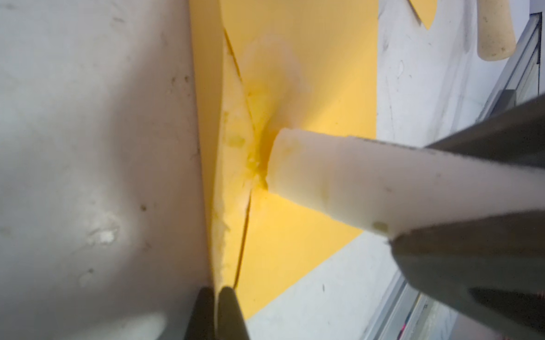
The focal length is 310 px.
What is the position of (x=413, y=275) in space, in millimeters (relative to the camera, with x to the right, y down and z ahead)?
(33, 24, 88)

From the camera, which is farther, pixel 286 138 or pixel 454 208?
pixel 286 138

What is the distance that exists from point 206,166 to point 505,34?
25.9 cm

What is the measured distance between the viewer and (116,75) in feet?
0.219

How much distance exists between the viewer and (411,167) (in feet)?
0.282

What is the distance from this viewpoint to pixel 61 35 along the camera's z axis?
0.185 ft

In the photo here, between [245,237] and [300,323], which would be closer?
[245,237]

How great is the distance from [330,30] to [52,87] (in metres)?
0.104

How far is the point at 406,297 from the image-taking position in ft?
0.813

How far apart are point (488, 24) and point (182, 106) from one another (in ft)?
0.850

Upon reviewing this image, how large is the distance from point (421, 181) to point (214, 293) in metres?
0.063

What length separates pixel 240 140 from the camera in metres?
0.098

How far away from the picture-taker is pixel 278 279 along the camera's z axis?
0.127 m

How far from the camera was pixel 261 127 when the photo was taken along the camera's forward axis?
0.105m

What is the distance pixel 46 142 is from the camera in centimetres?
5.9

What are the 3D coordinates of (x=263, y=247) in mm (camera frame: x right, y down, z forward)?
(-4, 25, 116)

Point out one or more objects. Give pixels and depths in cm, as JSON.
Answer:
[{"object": "envelope", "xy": [311, 49], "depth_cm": 11.8}, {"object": "glue stick", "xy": [348, 182], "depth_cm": 9.1}]

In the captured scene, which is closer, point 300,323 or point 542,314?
point 542,314
